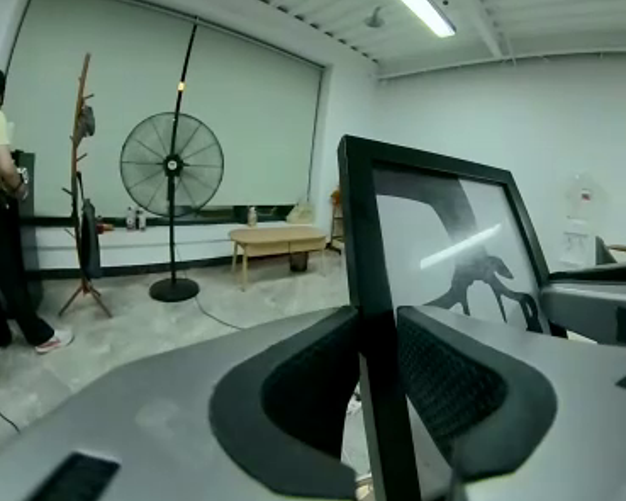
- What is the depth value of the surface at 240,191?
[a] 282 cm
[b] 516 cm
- a
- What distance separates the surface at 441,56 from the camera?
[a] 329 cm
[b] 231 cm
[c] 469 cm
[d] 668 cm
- b
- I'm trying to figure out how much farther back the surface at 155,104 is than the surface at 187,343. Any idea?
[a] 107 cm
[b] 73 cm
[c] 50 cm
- c
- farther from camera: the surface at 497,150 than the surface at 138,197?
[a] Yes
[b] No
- a
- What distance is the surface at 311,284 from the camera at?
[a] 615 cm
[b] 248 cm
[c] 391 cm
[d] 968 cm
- b
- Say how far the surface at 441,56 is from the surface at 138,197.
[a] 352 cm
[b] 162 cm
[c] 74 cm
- a
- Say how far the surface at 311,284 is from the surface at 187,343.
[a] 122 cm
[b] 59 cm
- a
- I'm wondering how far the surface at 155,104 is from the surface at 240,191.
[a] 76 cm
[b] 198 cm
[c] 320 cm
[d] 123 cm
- d
